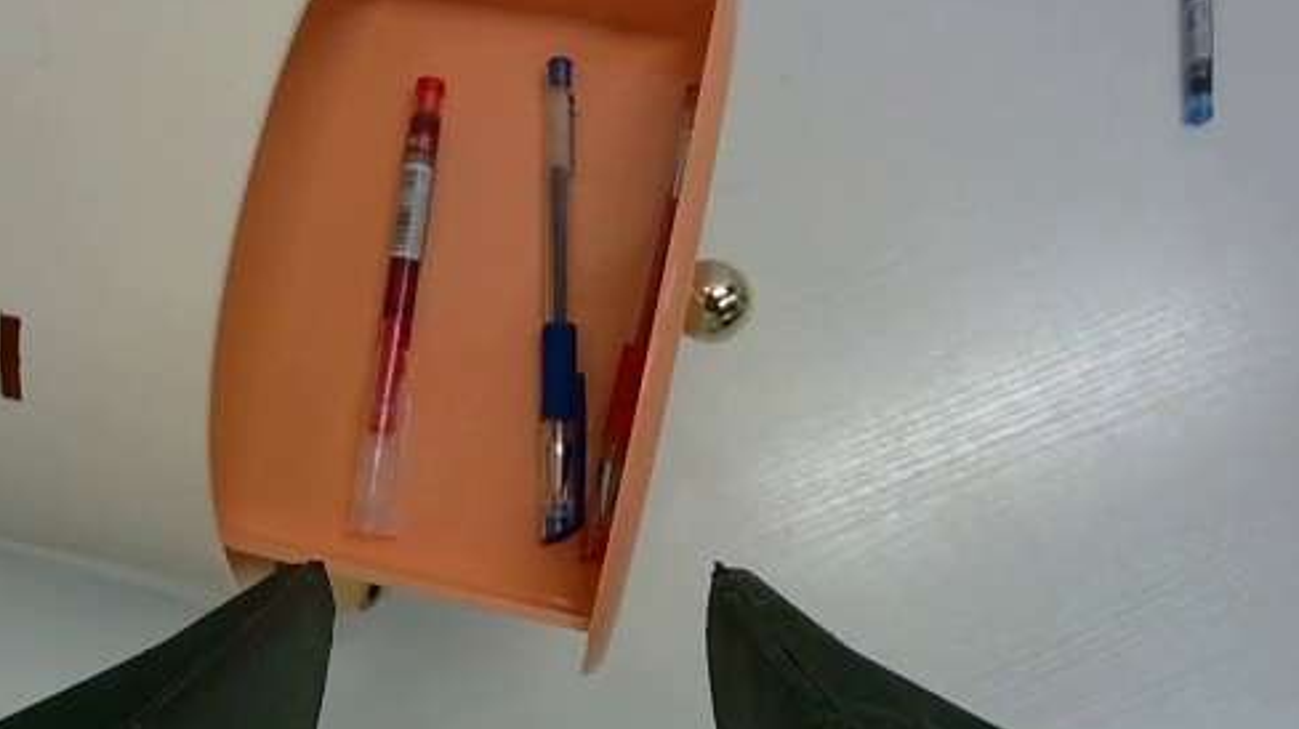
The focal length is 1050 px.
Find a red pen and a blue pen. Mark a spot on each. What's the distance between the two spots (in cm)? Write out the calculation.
Red pen: pixel (389, 416), depth ≈ 31.0 cm
Blue pen: pixel (560, 376), depth ≈ 30.7 cm
Gap across the image ≈ 5.2 cm
Depth gap = 31.0 − 30.7 = 0.3 cm
Straight-line distance = √(gap across the image² + depth gap²) = √(5.2² + 0.3²) = 5.2 cm
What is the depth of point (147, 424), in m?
0.259
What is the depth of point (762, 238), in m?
0.493
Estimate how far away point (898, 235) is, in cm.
48.7
